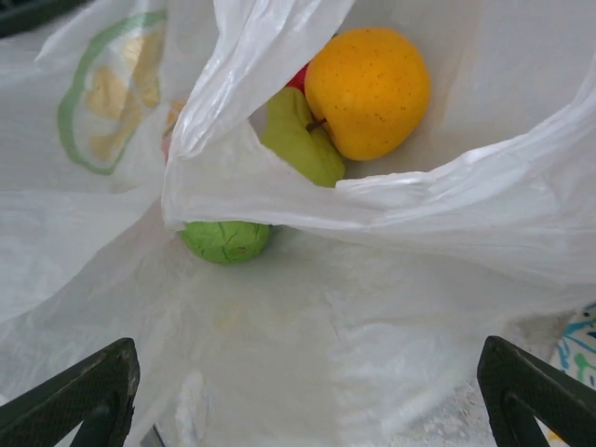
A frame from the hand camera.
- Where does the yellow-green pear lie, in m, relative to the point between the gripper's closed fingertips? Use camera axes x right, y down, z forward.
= [-0.003, -0.087, 0.145]
